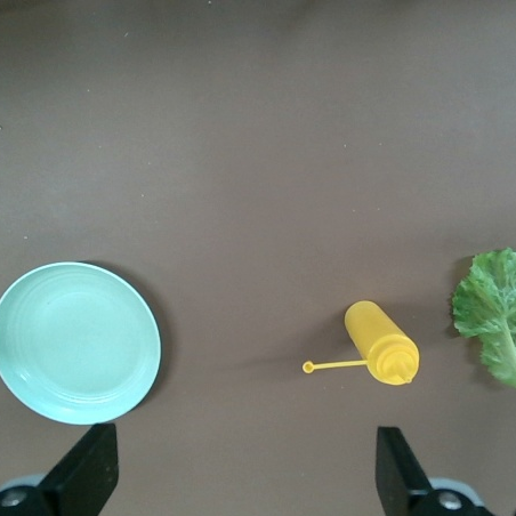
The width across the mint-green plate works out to 19.8 centimeters.
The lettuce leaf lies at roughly 51.0 centimeters from the camera.
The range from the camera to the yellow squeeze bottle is 38.9 centimeters.
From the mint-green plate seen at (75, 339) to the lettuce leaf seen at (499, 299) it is 50.5 centimeters.
